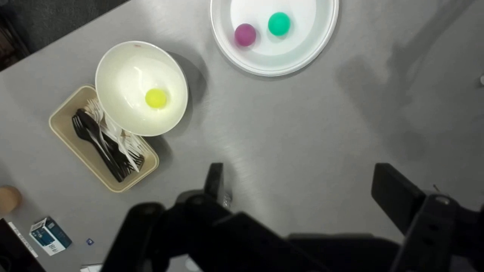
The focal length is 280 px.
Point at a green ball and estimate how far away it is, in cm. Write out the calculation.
Location: (278, 24)
Edge pixels: (269, 20), (289, 27)
Apparent size = √((289 − 269)² + (27 − 20)²) = 21 px
Actual size ≈ 3.8 cm
Distance from the camera = focal length × actual size / apparent size = 280 × 3.8 / 21 = 50.7 cm
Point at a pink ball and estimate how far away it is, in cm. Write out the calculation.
Location: (245, 35)
Edge pixels: (234, 35), (256, 35)
Apparent size = 256 − 234 = 22 px
Actual size ≈ 4.0 cm
Distance from the camera = focal length × actual size / apparent size = 280 × 4.0 / 22 = 50.9 cm
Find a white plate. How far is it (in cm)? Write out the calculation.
Location: (290, 59)
Edge pixels: (214, 38), (329, 38)
Apparent size = 329 − 214 = 115 px
Actual size ≈ 20.6 cm
Distance from the camera = focal length × actual size / apparent size = 280 × 20.6 / 115 = 50.2 cm
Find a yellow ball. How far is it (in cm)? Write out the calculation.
Location: (155, 98)
Edge pixels: (145, 97), (167, 99)
Apparent size = √((167 − 145)² + (99 − 97)²) = 22 px
Actual size ≈ 4.2 cm
Distance from the camera = focal length × actual size / apparent size = 280 × 4.2 / 22 = 53.5 cm
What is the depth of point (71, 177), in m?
0.687
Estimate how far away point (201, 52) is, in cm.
54.8
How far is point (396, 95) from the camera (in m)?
0.529
